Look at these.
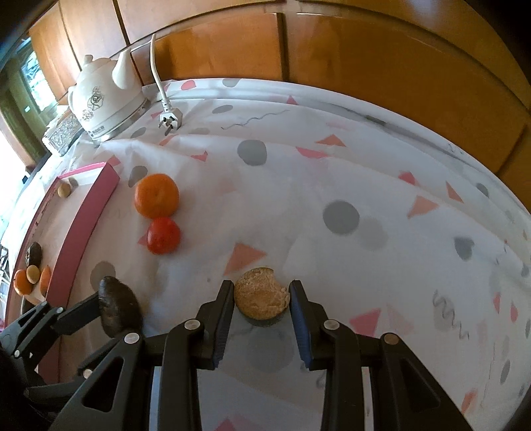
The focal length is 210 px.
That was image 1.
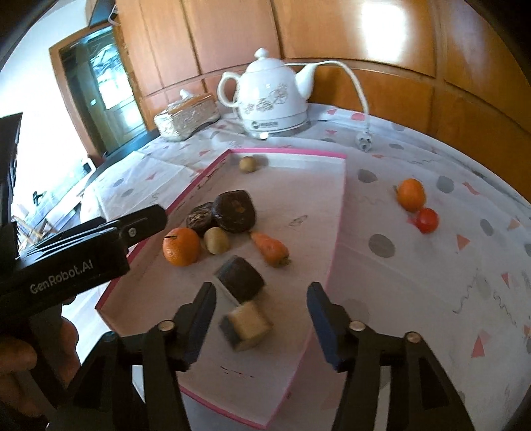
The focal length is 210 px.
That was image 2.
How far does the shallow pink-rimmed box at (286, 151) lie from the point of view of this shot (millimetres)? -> The z-distance from the camera to the shallow pink-rimmed box at (286, 151) is 278 millimetres.
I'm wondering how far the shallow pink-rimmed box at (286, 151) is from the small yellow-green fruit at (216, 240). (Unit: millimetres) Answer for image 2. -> Straight-line distance, the small yellow-green fruit at (216, 240) to the shallow pink-rimmed box at (286, 151): 171 millimetres.
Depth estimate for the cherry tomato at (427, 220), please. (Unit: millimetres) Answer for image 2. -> From where the picture was taken, the cherry tomato at (427, 220) is about 168 millimetres away.
